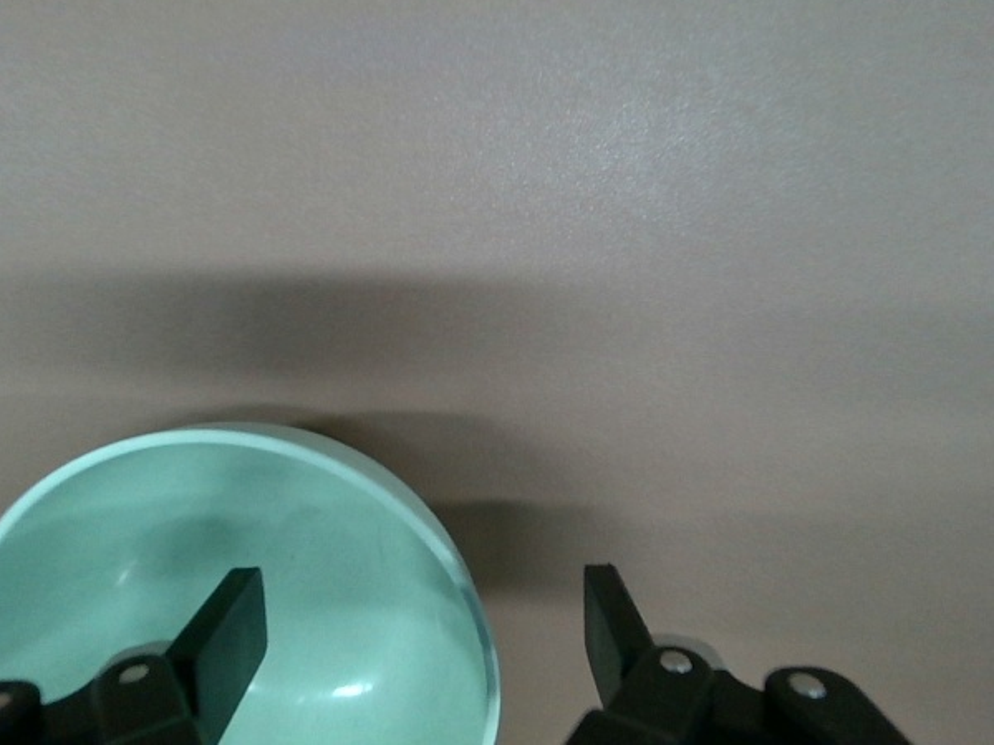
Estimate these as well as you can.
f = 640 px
The horizontal offset in the image from the tool tip to the green bowl seen at (101, 565) is 97 millimeters to the left.
Measured from the camera, the green bowl seen at (101, 565) is 188 millimeters away.
